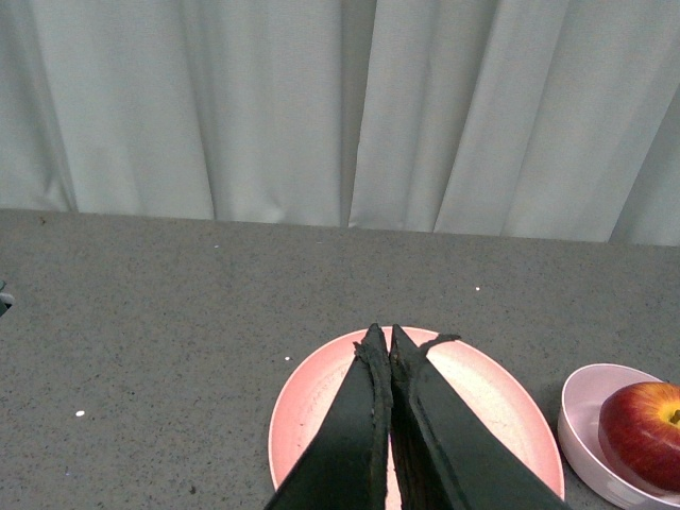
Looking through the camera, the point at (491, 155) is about 56.0 cm away.
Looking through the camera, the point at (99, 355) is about 42.0 cm away.
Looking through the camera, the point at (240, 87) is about 52.5 cm away.
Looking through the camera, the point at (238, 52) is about 50.0 cm away.
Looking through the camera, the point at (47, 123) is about 57.2 cm away.
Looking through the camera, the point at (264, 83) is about 51.9 cm away.
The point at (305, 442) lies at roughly 34.2 cm from the camera.
